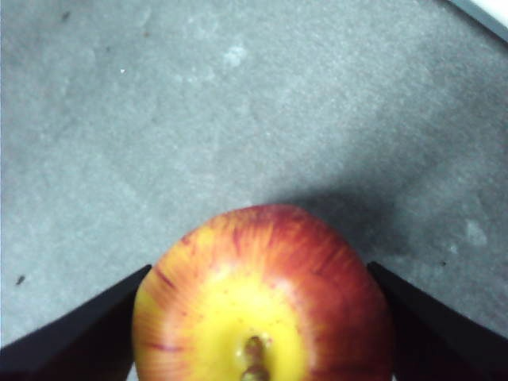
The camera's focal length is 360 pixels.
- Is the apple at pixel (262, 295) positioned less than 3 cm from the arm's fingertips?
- No
